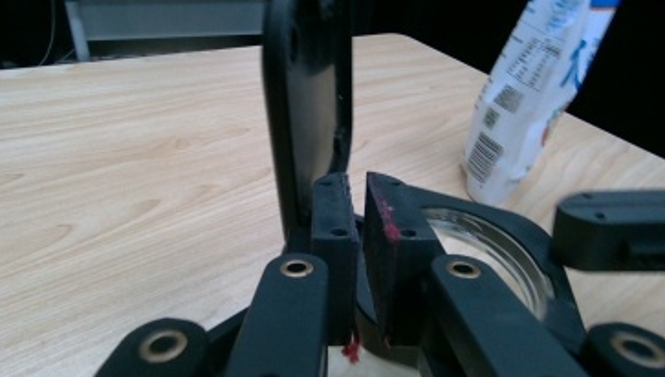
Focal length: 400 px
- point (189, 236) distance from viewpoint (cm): 23
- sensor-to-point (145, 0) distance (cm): 139
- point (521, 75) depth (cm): 27
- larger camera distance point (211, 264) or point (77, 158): point (77, 158)
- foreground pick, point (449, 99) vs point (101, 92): point (101, 92)
